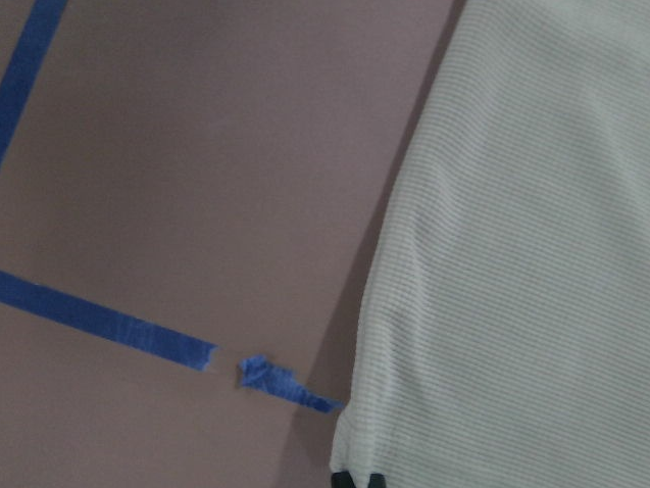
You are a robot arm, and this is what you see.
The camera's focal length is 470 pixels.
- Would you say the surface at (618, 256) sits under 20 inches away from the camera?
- yes
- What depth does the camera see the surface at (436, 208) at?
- 6.7 inches
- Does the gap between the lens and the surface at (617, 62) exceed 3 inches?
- yes
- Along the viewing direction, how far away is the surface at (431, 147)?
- 6.7 inches
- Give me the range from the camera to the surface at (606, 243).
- 7.0 inches
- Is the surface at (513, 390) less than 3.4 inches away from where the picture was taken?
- no
